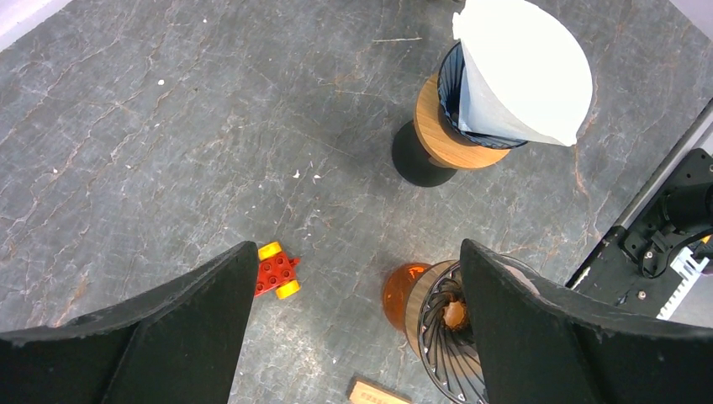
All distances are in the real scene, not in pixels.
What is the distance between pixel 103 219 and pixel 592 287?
616mm

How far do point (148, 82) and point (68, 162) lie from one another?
132 millimetres

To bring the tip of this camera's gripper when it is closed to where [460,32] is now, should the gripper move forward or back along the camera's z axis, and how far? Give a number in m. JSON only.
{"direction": "forward", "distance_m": 0.091}

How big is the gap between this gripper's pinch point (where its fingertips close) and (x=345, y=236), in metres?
0.302

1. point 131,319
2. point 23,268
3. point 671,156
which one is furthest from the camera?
point 671,156

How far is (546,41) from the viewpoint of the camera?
253mm

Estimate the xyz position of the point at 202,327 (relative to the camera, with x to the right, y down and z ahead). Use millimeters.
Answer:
(-42, 33, 96)

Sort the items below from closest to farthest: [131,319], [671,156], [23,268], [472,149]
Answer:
1. [131,319]
2. [472,149]
3. [23,268]
4. [671,156]

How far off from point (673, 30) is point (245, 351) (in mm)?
764

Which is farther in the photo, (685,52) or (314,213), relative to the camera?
(685,52)

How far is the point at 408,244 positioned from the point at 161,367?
0.395m

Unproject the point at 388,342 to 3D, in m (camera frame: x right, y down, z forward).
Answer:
(0.031, 0.169, 0.439)

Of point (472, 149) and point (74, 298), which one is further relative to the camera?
point (74, 298)

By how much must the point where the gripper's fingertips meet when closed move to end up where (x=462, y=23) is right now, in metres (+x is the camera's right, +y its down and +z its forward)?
(0.069, -0.139, 0.093)

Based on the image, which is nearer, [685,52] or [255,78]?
[255,78]

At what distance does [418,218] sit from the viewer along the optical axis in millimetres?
464

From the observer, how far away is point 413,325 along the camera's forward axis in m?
0.269

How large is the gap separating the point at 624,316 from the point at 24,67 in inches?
23.85

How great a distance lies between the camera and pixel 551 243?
1.582 ft

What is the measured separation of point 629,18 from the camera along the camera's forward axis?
21.52 inches

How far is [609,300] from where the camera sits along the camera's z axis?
18.90 inches

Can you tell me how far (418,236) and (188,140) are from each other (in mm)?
307

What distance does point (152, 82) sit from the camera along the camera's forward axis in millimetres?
445

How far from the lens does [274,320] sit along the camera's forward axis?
426 mm

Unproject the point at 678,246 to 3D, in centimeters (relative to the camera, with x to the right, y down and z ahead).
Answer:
(43.6, 5.9, 49.6)

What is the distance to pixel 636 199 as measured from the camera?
1.666 feet

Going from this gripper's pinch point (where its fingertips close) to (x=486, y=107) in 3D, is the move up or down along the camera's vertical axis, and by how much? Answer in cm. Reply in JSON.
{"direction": "up", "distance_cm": 8.4}
